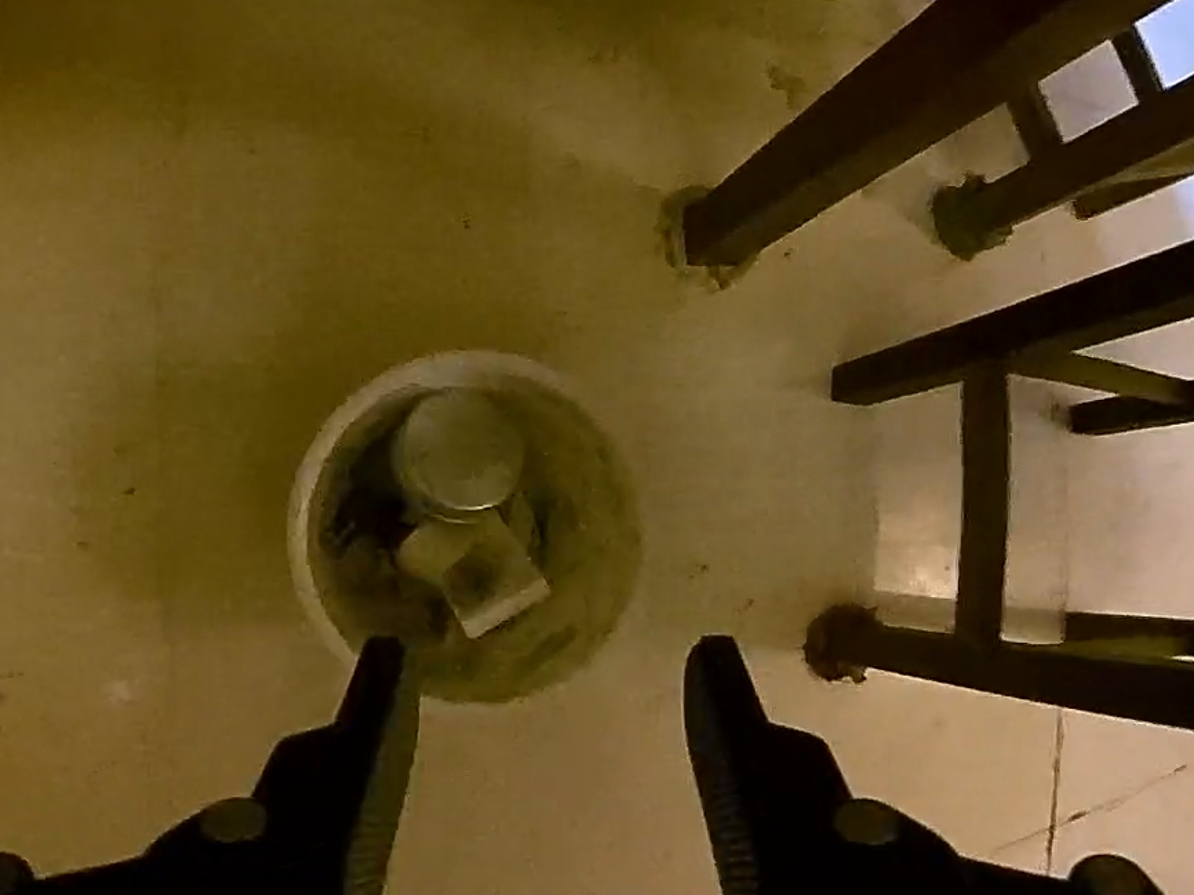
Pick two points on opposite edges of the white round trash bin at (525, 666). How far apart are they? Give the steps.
Physical size ≈ 17.4 cm
Edges: (359, 390), (566, 676)
Size in pixels = √((566 − 359)² + (676 − 390)²) = 353 px
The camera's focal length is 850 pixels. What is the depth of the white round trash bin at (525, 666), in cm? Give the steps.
Depth = focal length × physical size / size in pixels = 850 × 17.4 / 353 = 41.9 cm
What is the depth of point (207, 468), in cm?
49.8
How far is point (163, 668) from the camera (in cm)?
47.9
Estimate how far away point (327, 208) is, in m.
0.529
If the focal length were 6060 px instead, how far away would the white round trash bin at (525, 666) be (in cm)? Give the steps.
Depth = focal length × physical size / size in pixels = 6060 × 17.4 / 353 = 298.7 cm
